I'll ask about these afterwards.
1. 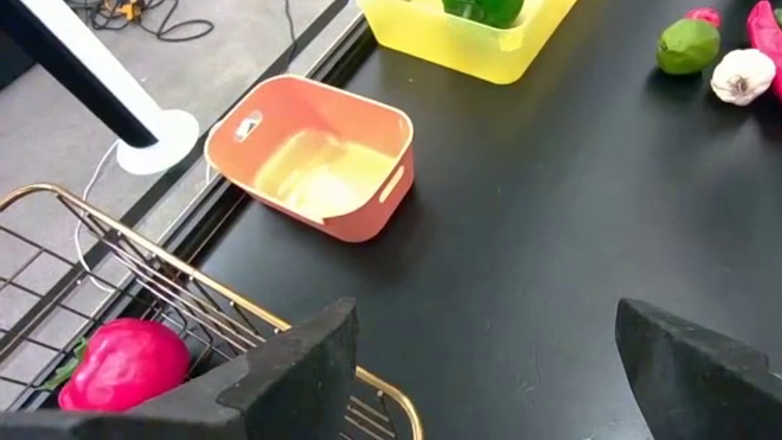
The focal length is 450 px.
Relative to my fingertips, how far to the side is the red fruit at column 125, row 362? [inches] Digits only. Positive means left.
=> +8.1
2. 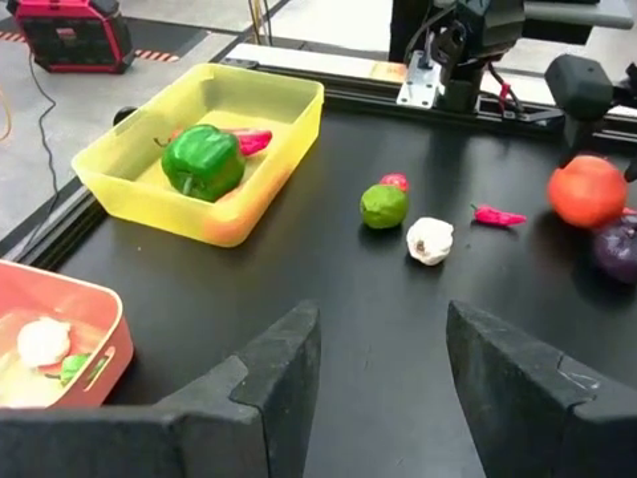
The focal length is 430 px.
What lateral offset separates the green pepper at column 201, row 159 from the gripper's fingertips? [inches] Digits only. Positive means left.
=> +6.2
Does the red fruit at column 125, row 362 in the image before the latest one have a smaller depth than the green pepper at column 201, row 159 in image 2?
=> Yes.
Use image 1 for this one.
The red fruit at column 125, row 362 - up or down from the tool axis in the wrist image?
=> down
